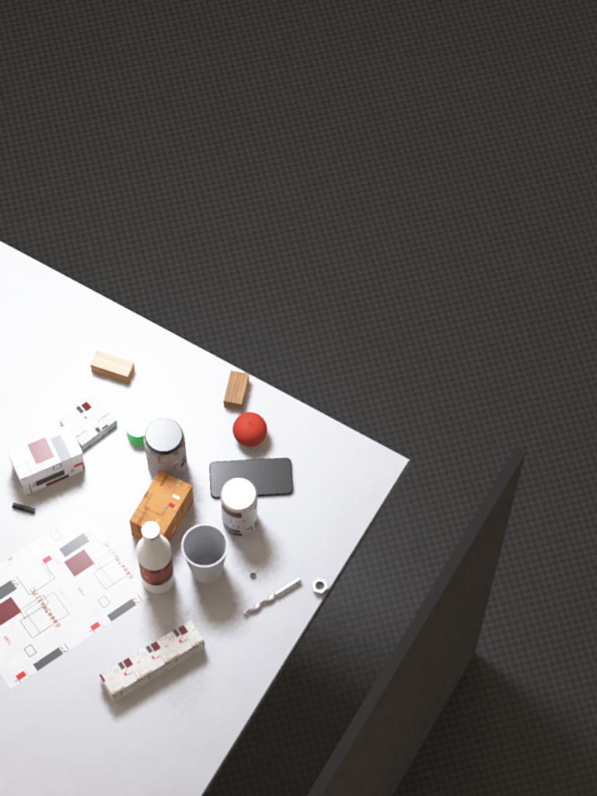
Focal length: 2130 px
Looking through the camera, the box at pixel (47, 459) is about 3.85 metres away.
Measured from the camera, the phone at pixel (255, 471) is 3.92 metres away.
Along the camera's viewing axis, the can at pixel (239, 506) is 3.77 metres out.
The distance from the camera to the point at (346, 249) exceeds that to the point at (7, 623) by 1.28 metres.
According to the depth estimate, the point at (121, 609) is 3.81 metres from the camera.
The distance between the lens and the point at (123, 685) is 3.71 metres.
